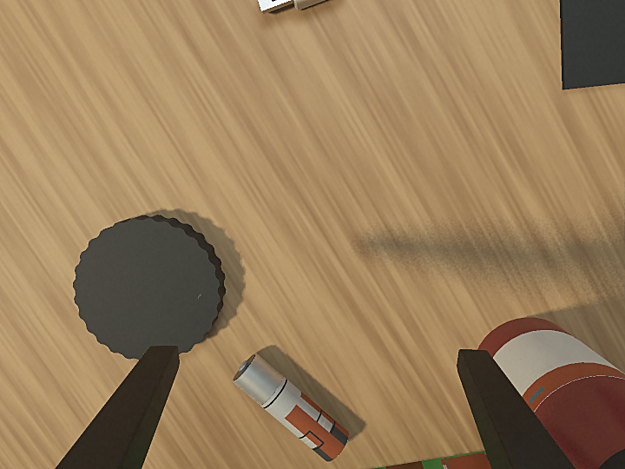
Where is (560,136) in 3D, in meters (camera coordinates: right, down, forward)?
(0.093, -0.037, 0.194)

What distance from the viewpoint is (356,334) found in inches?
8.18

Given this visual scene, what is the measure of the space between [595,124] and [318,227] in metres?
0.11

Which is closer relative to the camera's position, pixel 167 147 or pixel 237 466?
pixel 167 147

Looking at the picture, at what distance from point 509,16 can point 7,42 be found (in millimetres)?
187

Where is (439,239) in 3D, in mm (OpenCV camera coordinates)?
(50, 2, 201)

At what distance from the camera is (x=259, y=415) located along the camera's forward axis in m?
0.21

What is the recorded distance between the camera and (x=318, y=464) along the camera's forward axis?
0.712 feet

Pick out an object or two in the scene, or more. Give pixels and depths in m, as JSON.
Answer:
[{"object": "battery", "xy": [291, 407], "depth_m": 0.199}, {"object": "cap", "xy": [148, 286], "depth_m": 0.195}, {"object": "bottle", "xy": [565, 389], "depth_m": 0.149}]

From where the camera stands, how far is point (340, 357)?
0.687 feet

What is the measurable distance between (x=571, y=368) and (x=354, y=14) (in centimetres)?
14.1

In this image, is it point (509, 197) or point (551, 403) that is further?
point (509, 197)

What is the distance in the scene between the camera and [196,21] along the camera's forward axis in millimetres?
191

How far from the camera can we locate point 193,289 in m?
0.20

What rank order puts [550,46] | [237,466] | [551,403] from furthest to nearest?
1. [237,466]
2. [550,46]
3. [551,403]

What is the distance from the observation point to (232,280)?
8.09 inches

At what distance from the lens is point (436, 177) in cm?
19.7
